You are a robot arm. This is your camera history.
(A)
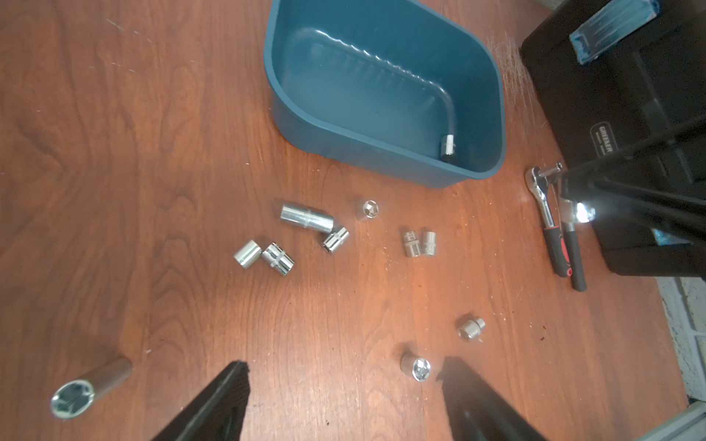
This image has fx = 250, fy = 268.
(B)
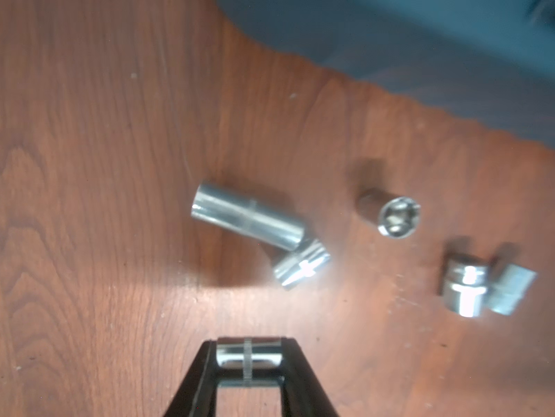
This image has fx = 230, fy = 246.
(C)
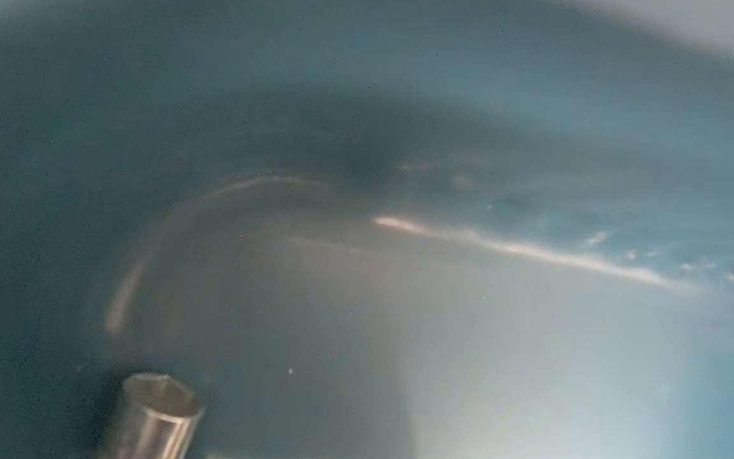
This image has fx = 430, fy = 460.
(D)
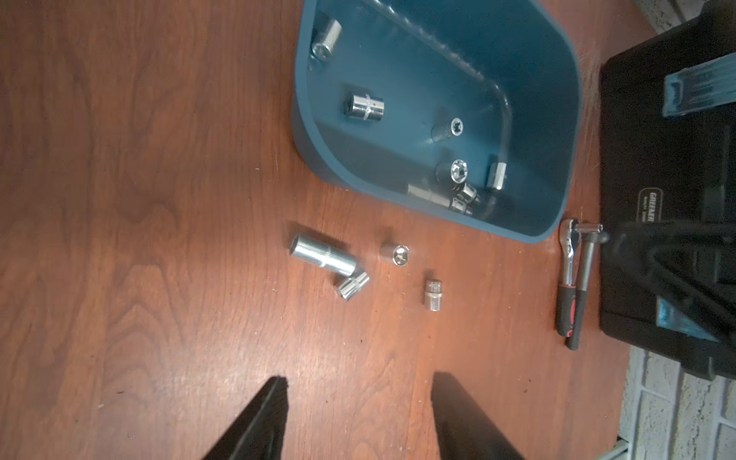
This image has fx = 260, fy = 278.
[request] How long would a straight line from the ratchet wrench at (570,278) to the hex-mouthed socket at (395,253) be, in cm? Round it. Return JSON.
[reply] {"result_cm": 29}
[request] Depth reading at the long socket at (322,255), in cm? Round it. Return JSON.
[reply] {"result_cm": 18}
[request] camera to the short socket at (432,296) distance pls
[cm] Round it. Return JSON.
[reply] {"result_cm": 24}
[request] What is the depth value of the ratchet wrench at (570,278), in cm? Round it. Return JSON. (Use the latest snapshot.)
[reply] {"result_cm": 35}
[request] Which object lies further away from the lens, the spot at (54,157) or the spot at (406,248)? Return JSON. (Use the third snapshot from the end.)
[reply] {"result": "spot at (406,248)"}
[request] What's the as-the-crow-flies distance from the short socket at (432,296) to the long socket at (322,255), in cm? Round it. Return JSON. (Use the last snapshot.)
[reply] {"result_cm": 11}
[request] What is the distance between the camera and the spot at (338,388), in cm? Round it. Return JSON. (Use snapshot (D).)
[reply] {"result_cm": 22}
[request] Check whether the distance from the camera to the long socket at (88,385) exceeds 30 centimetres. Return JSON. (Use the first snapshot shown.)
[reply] {"result": false}
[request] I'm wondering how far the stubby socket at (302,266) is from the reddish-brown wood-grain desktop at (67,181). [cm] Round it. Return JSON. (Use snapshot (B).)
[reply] {"result_cm": 12}
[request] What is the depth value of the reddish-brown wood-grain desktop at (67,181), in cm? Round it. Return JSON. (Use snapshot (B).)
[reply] {"result_cm": 10}
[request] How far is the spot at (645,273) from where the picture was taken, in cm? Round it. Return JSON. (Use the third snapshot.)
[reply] {"result_cm": 11}
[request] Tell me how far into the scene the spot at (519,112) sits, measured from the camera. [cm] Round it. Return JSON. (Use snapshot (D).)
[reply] {"result_cm": 28}
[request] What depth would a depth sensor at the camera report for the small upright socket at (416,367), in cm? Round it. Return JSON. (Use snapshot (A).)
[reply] {"result_cm": 23}
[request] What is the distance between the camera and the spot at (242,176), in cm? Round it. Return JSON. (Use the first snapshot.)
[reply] {"result_cm": 23}
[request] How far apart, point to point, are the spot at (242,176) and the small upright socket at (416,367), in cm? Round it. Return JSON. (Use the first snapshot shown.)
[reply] {"result_cm": 23}
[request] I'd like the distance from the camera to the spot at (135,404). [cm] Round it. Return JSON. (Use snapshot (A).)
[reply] {"result_cm": 17}
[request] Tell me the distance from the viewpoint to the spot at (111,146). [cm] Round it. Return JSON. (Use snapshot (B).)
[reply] {"result_cm": 10}
